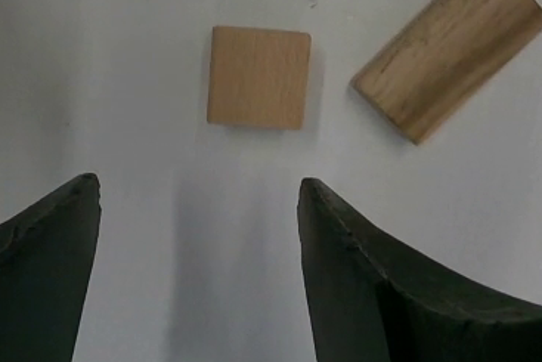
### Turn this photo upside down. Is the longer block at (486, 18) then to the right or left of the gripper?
Left.

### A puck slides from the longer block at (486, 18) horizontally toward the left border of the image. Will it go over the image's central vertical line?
Yes.

